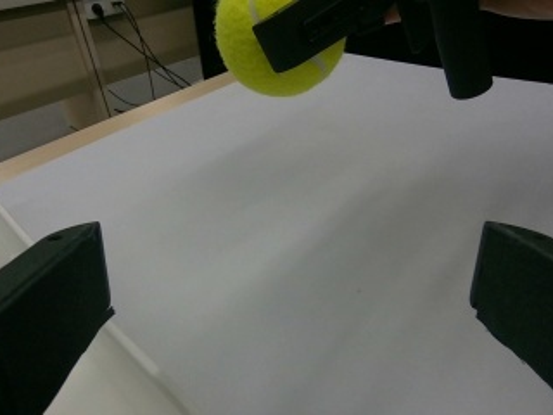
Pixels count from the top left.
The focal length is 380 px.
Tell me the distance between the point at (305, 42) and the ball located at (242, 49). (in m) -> 0.034 meters
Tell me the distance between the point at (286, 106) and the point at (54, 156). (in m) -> 0.308 meters
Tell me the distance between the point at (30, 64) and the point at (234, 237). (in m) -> 0.994 meters
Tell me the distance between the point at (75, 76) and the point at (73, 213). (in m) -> 0.908 meters
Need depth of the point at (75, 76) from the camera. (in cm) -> 104.9 centimeters
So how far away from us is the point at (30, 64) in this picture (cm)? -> 96.2 centimeters
